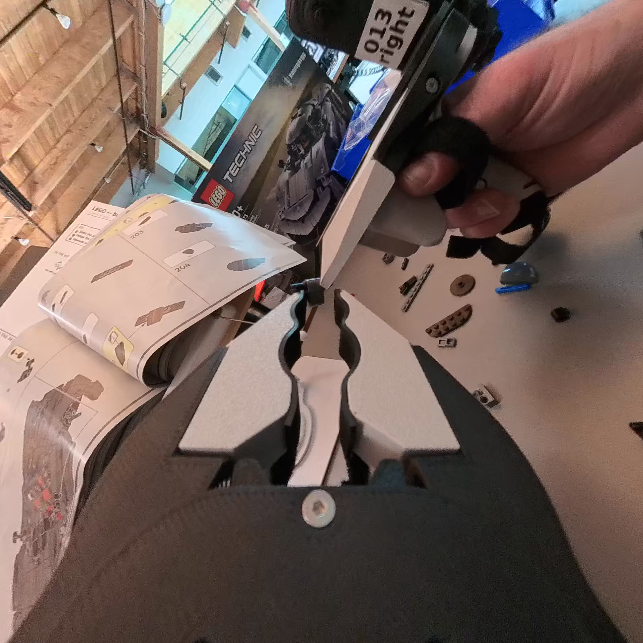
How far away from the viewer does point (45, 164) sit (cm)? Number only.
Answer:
405.0
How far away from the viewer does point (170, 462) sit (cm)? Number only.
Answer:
6.0
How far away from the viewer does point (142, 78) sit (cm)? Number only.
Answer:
464.8
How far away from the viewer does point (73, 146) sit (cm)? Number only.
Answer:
427.3
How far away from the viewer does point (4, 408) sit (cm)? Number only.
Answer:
25.5
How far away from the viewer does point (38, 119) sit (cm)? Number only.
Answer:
330.4
